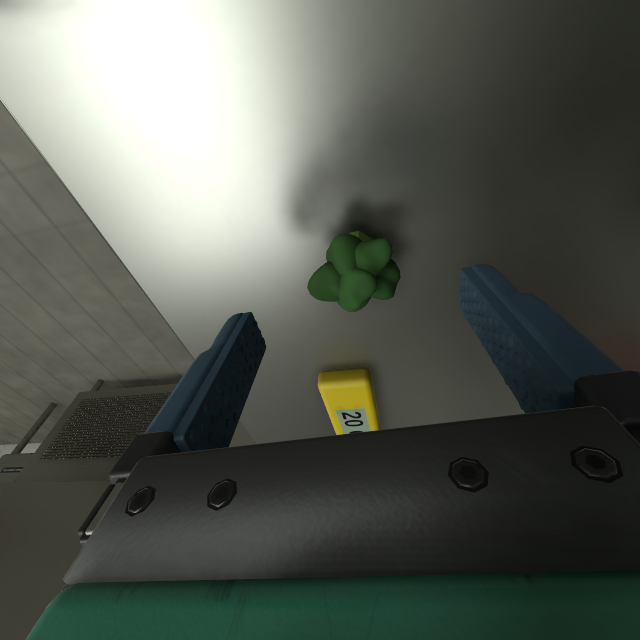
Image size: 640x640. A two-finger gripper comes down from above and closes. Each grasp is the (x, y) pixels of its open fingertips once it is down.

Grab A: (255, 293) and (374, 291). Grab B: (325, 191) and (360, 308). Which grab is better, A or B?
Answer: B

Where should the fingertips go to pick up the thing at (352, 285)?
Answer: [[288, 260], [421, 252]]

